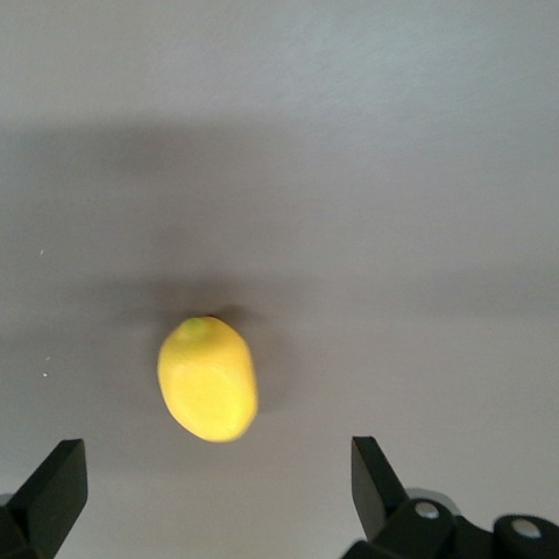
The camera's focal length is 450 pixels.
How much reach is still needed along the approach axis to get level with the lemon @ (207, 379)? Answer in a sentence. The approach depth from the fingertips to the lemon @ (207, 379) is about 112 millimetres.
